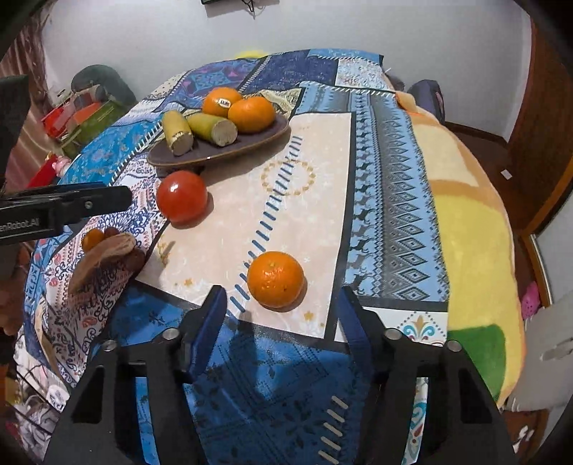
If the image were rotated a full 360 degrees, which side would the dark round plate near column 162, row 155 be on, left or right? left
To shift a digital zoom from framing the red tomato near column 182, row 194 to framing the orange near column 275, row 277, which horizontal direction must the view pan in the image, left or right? right
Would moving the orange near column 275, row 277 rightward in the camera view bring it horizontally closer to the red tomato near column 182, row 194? no
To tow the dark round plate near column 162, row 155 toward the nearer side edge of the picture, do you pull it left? yes
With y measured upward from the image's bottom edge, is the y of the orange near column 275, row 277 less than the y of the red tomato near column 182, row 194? yes
